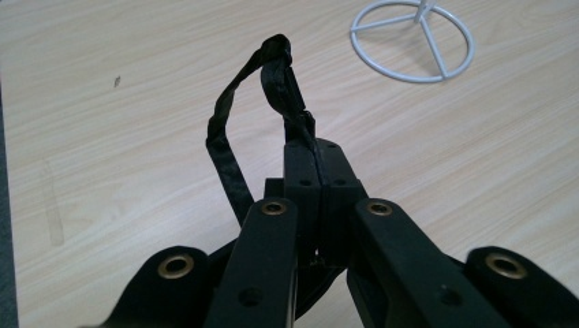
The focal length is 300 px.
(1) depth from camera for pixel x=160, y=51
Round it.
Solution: 33 cm
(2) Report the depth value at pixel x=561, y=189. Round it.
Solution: 25 cm
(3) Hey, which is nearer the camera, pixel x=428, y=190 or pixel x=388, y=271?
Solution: pixel x=388, y=271
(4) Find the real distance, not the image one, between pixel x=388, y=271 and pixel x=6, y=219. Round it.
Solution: 31 cm
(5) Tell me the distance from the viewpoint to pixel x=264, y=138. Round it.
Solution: 28 cm
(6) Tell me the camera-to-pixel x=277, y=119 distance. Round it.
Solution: 29 cm
